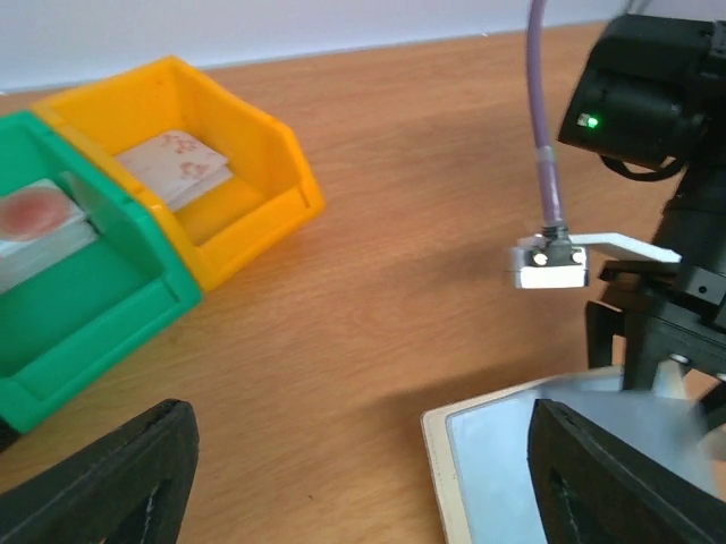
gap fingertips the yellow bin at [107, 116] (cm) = 35
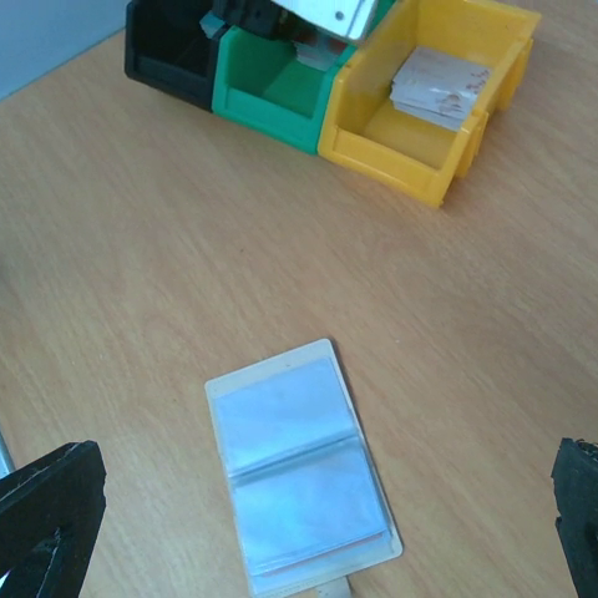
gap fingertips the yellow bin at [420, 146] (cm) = 41
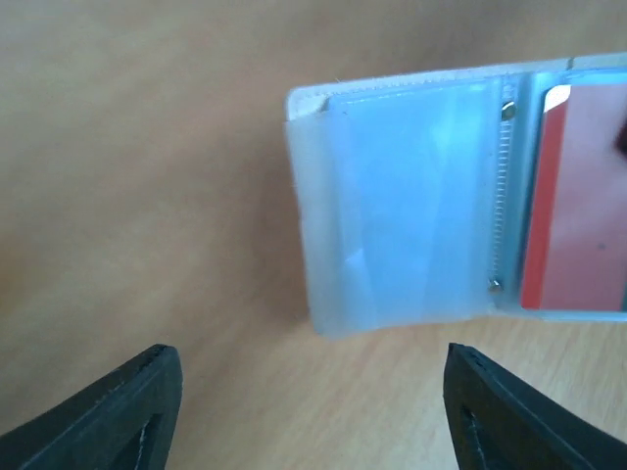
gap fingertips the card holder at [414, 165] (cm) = 8
